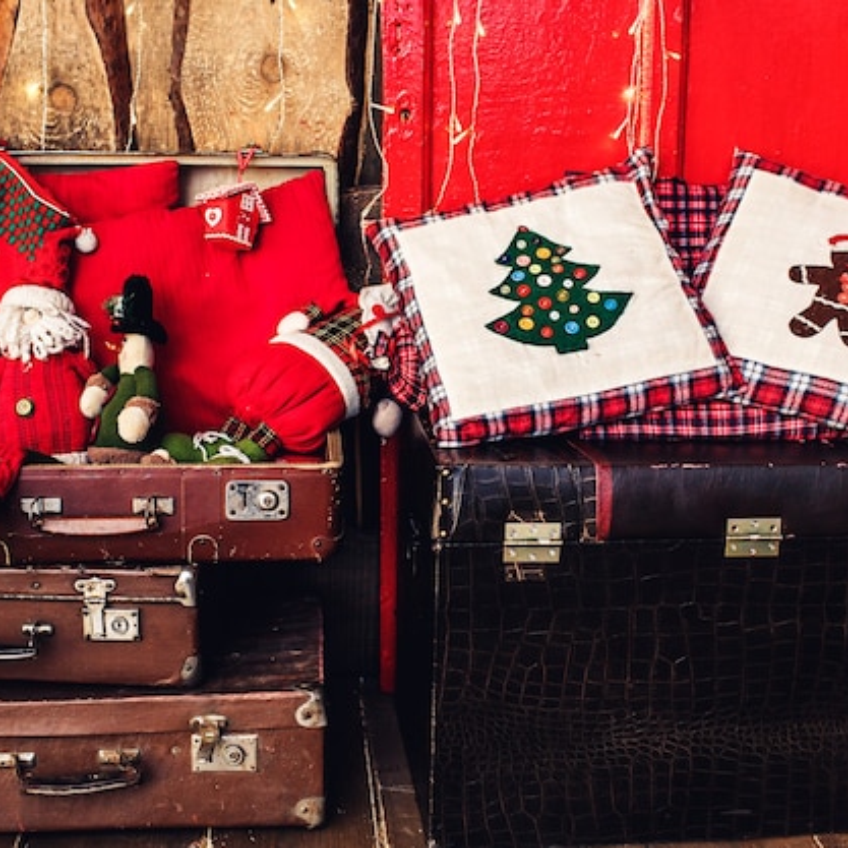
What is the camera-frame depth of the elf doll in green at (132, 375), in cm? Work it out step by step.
Edge pixels: (129, 276), (119, 462)
True size across the view ≈ 30.7 cm
Size in pixels = √((129 - 119)² + (462 - 276)²) = 186 px
Focal length ≈ 1190 px
Depth = focal length × true size / size in pixels = 1190 × 30.7 / 186 = 196.4 cm
